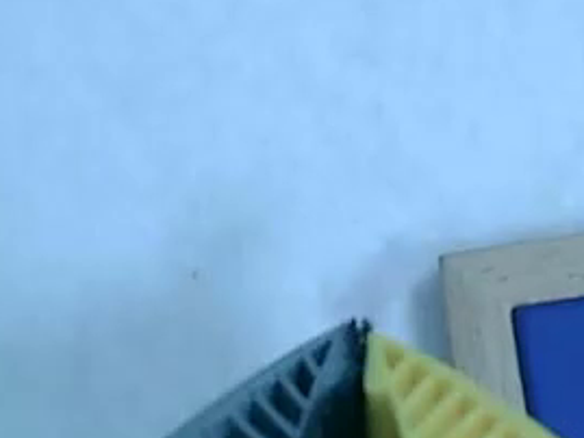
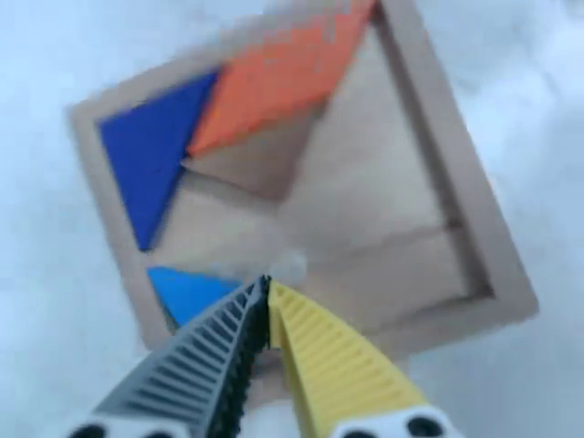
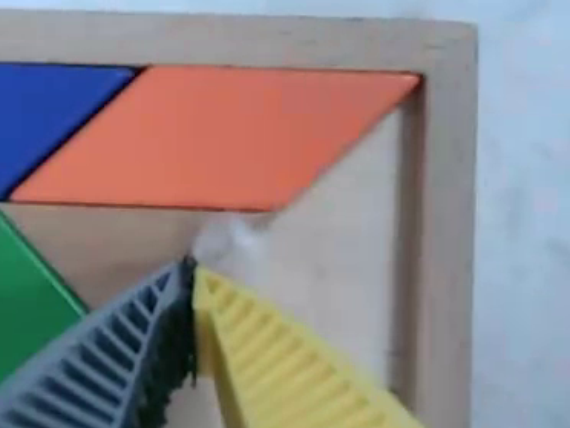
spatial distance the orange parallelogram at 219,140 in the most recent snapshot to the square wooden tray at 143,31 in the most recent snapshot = 1.0 inches
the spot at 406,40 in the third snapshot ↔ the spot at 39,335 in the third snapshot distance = 3.3 inches
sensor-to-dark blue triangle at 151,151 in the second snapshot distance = 5.5 inches
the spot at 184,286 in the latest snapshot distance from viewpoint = 4.7 inches
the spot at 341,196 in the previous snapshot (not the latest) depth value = 5.4 inches
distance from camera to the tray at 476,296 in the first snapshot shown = 5.8 inches
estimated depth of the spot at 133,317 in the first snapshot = 6.4 inches
